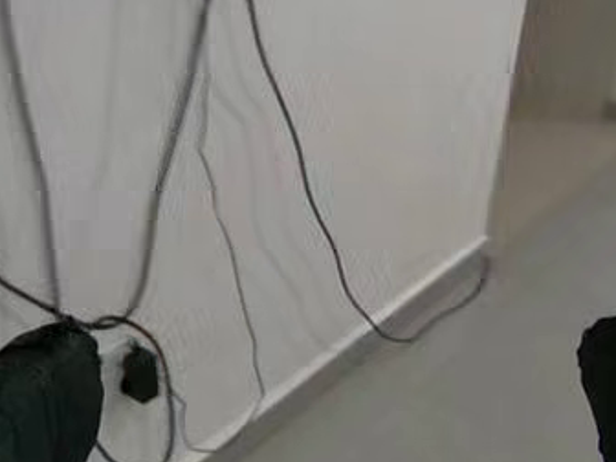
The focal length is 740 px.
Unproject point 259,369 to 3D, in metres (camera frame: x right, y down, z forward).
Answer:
(-0.070, 0.200, 1.070)

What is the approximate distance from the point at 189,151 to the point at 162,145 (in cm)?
4.2

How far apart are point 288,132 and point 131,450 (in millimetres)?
440

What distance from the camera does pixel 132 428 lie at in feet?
2.965

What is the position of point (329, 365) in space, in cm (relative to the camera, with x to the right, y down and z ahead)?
(3.4, 22.1, 121.8)

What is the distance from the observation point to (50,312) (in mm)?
746

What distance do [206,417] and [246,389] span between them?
0.256ft

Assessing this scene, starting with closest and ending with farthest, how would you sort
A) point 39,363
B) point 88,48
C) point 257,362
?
point 39,363 → point 88,48 → point 257,362

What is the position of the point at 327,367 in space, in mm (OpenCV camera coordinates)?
(31, 223, 1212)

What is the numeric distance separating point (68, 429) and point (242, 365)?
0.962 m

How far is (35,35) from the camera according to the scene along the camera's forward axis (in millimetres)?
637

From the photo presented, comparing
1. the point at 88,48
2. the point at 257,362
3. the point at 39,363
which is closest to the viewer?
the point at 39,363

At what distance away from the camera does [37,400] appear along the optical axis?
81 millimetres

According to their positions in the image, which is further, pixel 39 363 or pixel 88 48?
pixel 88 48

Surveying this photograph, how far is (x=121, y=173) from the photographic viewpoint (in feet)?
2.506

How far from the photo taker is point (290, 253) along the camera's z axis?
103.3 cm

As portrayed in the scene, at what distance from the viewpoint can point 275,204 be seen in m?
0.974

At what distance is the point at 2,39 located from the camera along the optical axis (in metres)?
0.614

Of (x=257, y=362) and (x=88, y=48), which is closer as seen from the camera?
(x=88, y=48)

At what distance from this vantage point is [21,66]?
0.634 meters

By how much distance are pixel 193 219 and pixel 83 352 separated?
0.779 m
